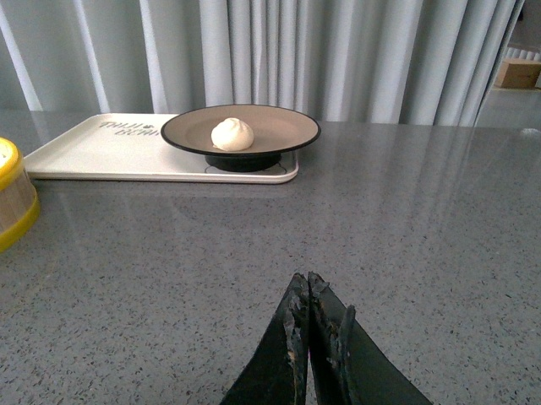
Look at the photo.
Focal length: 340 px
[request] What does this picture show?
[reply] A dark round dish holding a pale, rounded object sits on a cream-coloured tray on a grey speckled table, with a black gripper in the foreground.
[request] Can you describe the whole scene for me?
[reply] A grey speckled tabletop fills most of the view, with a pale curtain hanging behind it. Towards the back, a dark round dish with a cream-coloured rounded object in it rests on a flat cream tray, and part of a yellow-rimmed round object shows at the left edge. The black tips of a gripper reach in from the bottom.
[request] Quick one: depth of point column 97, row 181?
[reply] 44.1 cm
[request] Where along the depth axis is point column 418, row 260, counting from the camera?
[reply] 31.3 cm
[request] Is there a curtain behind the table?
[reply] Yes, a pale curtain hangs behind it.
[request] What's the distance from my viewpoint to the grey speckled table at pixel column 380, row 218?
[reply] 37.5 cm
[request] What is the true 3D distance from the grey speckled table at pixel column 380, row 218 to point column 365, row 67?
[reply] 42.9 cm
